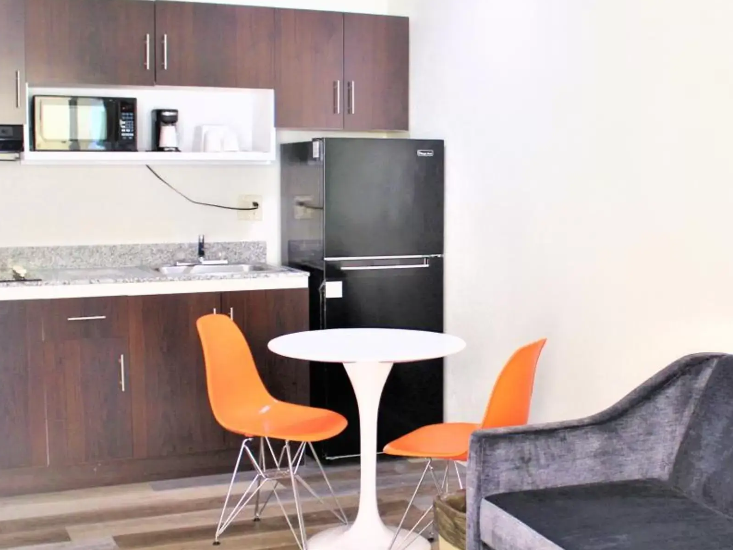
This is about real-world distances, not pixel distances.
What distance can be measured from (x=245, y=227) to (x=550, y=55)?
2206 millimetres

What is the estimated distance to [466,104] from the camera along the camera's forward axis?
18.6 feet

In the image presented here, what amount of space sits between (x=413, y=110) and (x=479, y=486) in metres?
3.08

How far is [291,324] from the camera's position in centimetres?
588

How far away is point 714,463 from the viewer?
354 centimetres

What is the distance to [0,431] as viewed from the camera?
546 cm

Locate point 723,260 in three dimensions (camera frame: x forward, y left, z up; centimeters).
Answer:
(390, -122, 5)

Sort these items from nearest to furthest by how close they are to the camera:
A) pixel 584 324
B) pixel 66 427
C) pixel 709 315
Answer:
pixel 709 315 < pixel 584 324 < pixel 66 427

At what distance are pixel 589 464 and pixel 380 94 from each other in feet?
10.1

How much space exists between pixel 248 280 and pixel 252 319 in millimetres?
192

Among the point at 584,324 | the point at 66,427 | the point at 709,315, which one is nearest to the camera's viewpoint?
the point at 709,315

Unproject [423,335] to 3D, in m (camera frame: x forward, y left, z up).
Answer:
(4.95, -0.25, -0.26)

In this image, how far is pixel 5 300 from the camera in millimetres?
5448

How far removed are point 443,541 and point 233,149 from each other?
2858 mm

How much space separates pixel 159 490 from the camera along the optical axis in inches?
219

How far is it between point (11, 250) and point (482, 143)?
243 centimetres

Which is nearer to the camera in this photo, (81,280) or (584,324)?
(584,324)

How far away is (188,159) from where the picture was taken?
602cm

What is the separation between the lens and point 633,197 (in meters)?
4.35

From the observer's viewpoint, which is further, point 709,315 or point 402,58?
point 402,58

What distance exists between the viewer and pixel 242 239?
645 centimetres

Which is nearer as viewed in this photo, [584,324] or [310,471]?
[584,324]

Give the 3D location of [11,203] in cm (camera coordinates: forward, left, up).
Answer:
(603, 177, 35)
